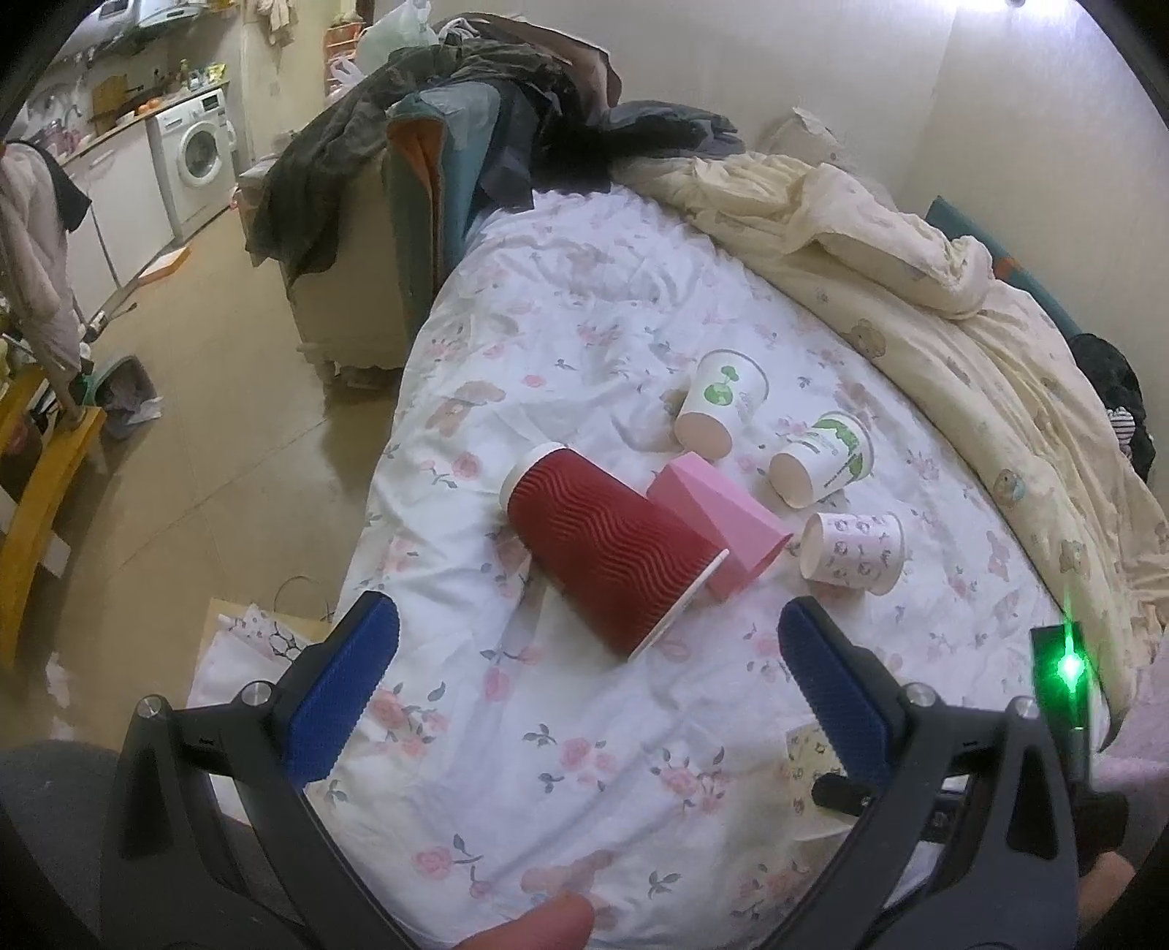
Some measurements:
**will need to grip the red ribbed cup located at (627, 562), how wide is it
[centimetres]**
7.0

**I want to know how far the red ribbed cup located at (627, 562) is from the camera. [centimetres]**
22.9

